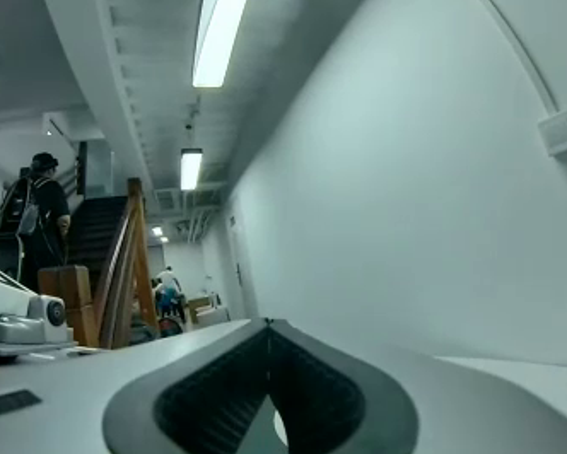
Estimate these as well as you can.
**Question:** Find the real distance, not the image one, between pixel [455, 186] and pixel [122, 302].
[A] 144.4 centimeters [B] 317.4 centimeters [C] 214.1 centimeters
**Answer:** C

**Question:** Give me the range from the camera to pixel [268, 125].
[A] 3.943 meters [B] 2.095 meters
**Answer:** B

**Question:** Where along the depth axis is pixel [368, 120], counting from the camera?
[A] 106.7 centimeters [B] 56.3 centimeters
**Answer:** A

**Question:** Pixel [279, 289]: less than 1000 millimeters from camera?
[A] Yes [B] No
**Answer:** B

